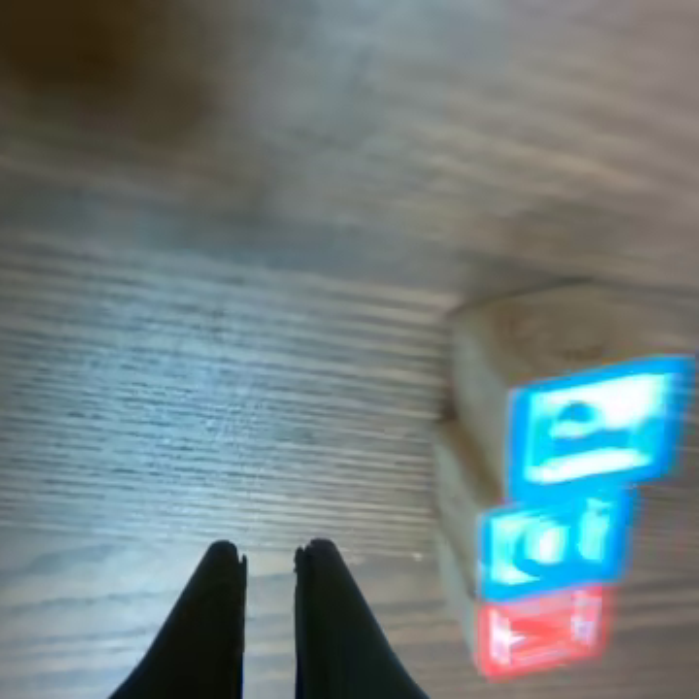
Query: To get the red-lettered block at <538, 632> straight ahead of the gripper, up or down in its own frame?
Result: Down
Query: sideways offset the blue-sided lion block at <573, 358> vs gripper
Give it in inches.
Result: 2.2 inches to the right
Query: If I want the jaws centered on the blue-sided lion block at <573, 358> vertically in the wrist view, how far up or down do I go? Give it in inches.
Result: 0.8 inches up
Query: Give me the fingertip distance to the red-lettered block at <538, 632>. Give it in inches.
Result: 3.5 inches
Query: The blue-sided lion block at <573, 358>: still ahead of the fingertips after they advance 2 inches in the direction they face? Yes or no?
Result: No
